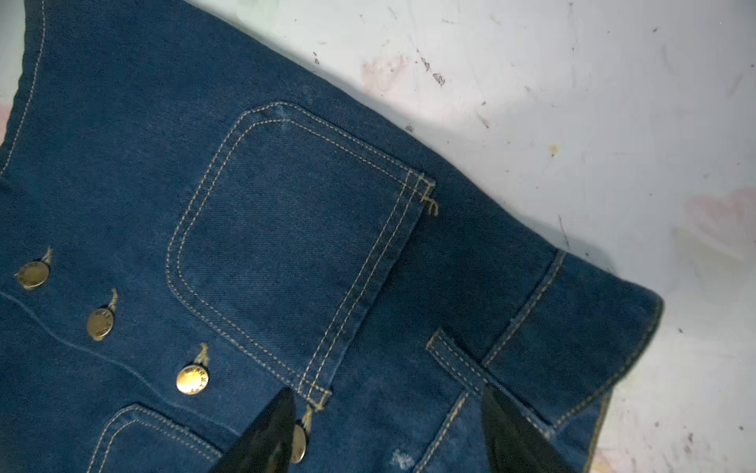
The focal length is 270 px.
How far should the hand move laterally to line up with the denim? Report lengths in millimetres. No need to be exact.
left by 103
Give me the depth of the denim. Report lengths in millimetres. No need to be exact. Leave out the unit.
159
